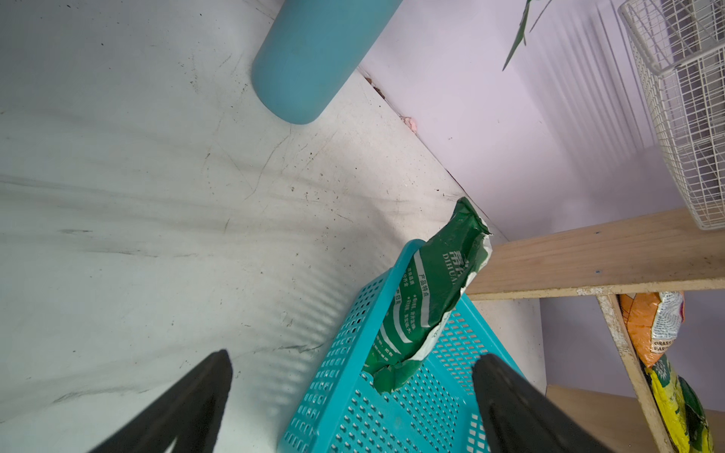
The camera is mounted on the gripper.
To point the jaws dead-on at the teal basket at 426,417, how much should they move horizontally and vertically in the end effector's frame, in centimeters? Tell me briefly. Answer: The gripper should go 10.1 centimeters right and 30.9 centimeters down.
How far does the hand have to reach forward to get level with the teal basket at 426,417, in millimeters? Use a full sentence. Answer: Ignoring sideways offset, the teal basket at 426,417 is ahead of the fingertips along the gripper's axis by 145 millimeters.
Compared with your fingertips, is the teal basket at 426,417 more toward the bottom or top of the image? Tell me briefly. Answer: The teal basket at 426,417 is closer to the bottom edge than the fingertips.
